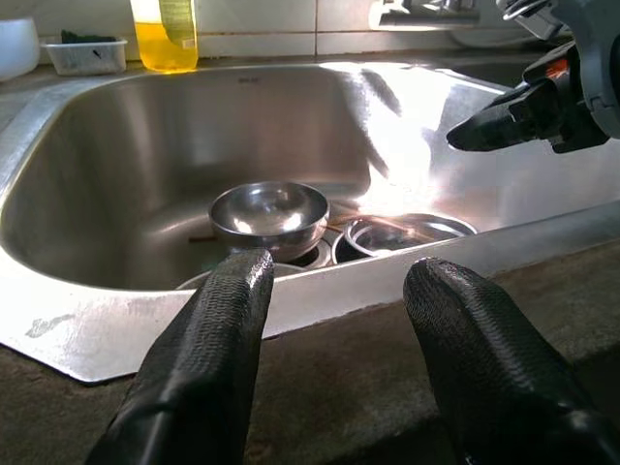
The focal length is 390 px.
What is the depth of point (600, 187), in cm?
33.8
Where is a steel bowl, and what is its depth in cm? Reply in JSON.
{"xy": [278, 217], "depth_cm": 51.3}
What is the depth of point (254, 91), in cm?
53.8
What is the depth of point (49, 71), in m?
0.457
